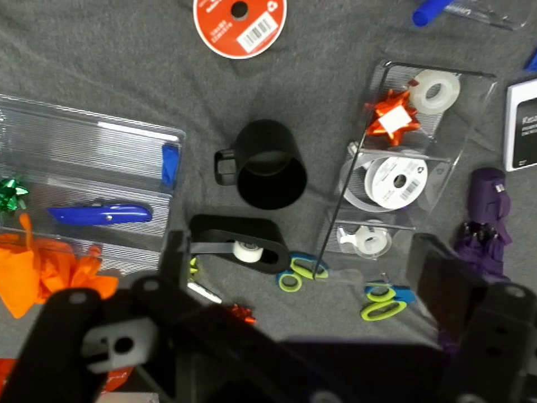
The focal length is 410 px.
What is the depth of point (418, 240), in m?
0.157
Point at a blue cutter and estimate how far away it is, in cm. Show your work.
Location: (100, 214)
Edge pixels: (54, 218), (151, 212)
Size in the image = √((151 − 54)² + (218 − 212)²) = 97 px
Actual size ≈ 13.0 cm
Depth = focal length × actual size ÷ size in the image = 410 × 13.0 ÷ 97 = 54.9 cm
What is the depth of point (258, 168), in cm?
55.3
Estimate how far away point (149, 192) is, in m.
0.573
